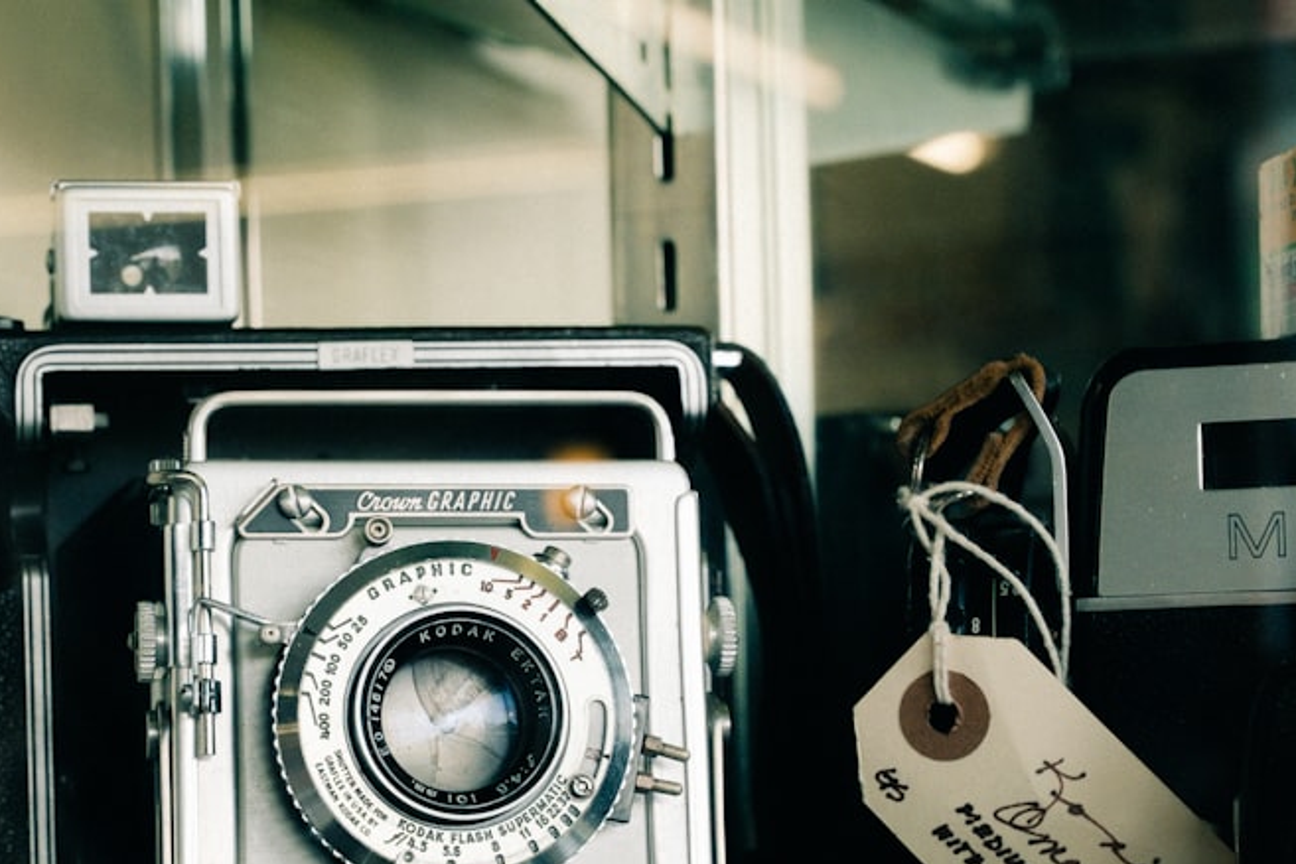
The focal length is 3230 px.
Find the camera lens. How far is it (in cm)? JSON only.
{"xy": [452, 719], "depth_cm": 53.2}
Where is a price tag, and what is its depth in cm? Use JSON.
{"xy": [1054, 837], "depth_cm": 51.8}
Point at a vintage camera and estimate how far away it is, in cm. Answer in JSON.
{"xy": [296, 758], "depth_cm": 52.4}
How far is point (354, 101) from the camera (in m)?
0.675
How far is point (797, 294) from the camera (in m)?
0.648
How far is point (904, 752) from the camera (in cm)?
52.7
